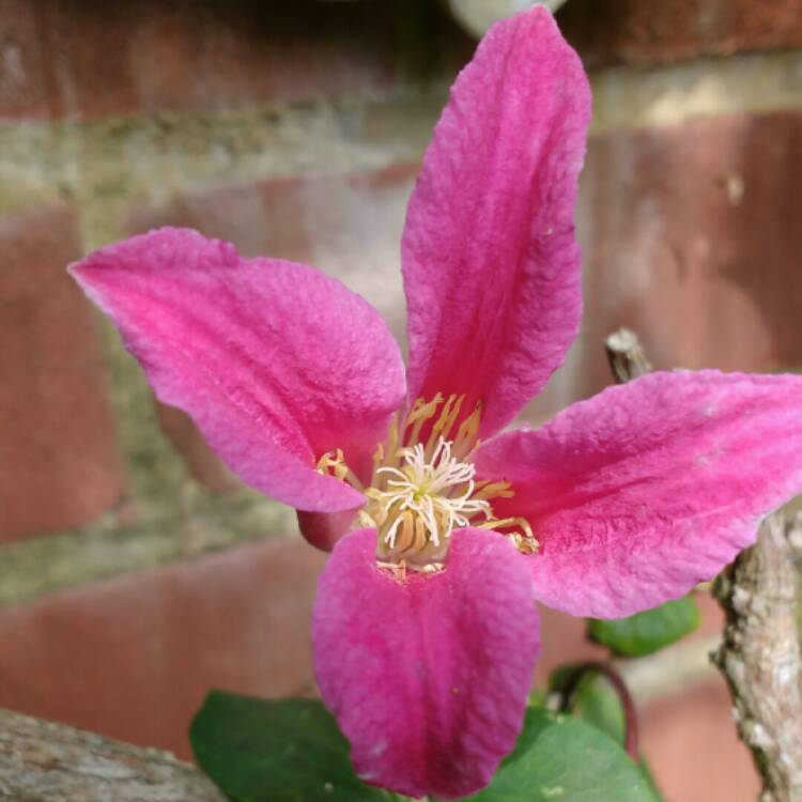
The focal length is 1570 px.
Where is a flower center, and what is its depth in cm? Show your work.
Location: (429, 486)
Endpoints: (412, 406), (442, 565)
Apparent size = √((442 − 412)² + (565 − 406)²) = 162 px
True size ≈ 1.6 cm
Depth = focal length × true size ÷ apparent size = 1570 × 1.6 ÷ 162 = 15.5 cm
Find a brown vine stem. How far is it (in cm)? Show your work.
Location: (618, 690)
Endpoints: (576, 666), (638, 759)
Apparent size = √((638 − 576)² + (759 − 666)²) = 112 px
True size ≈ 1.6 cm
Depth = focal length × true size ÷ apparent size = 1570 × 1.6 ÷ 112 = 22.4 cm
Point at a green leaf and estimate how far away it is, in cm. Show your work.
Location: (647, 628)
Endpoints: (594, 639), (698, 615)
Apparent size = √((698 − 594)² + (639 − 615)²) = 107 px
True size ≈ 1.4 cm
Depth = focal length × true size ÷ apparent size = 1570 × 1.4 ÷ 107 = 20.5 cm
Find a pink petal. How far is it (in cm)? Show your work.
Location: (498, 225)
Endpoints: (482, 433), (530, 10)
Apparent size = √((530 − 482)² + (433 − 10)²) = 426 px
True size ≈ 4.0 cm
Depth = focal length × true size ÷ apparent size = 1570 × 4.0 ÷ 426 = 14.7 cm
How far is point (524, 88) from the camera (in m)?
0.147
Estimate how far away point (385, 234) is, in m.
0.229
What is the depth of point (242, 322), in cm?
14.2
